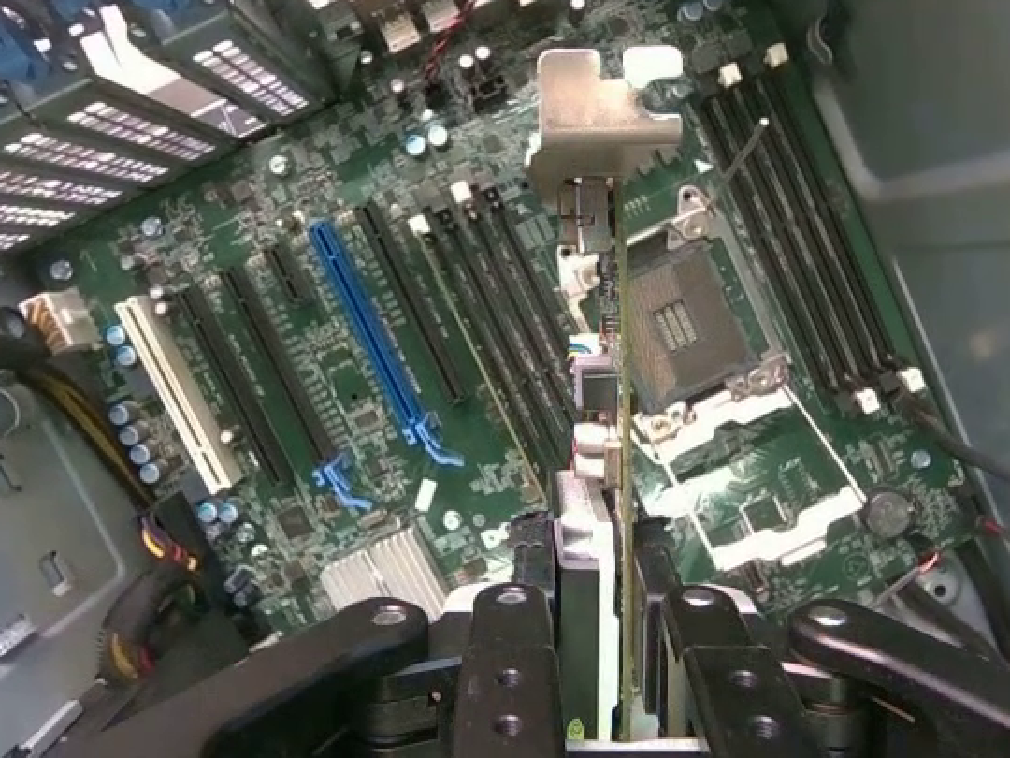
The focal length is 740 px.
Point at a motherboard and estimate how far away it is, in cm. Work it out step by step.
Position in the image: (343, 313)
Endpoints: (195, 508), (851, 200)
Size in pixels = sqrt((851 - 195)^2 + (508 - 200)^2) = 725 px
True size ≈ 30.4 cm
Distance from the camera = focal length * true size / size in pixels = 740 * 30.4 / 725 = 31.0 cm
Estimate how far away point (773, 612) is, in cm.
32.0
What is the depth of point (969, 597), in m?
0.343
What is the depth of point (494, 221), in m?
0.302
